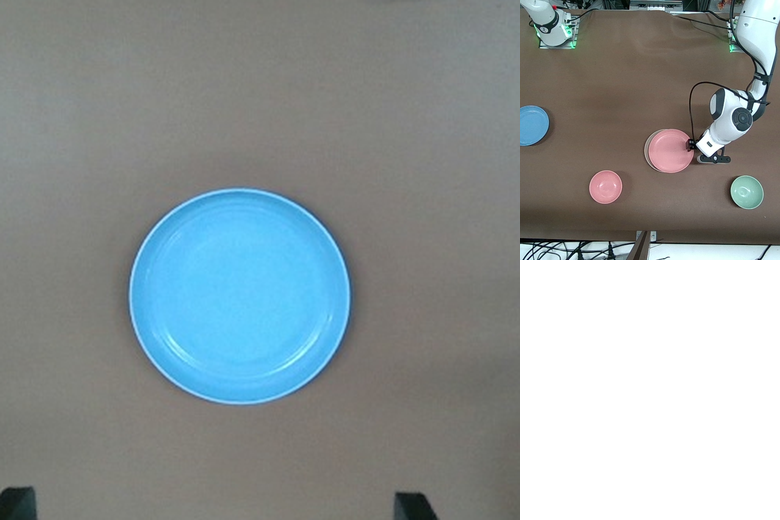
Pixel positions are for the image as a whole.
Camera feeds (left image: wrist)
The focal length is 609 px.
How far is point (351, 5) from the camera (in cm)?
52.0
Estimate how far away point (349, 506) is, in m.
0.60
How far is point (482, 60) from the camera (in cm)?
52.7
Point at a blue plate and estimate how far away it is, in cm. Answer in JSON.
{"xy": [240, 297], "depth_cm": 55.7}
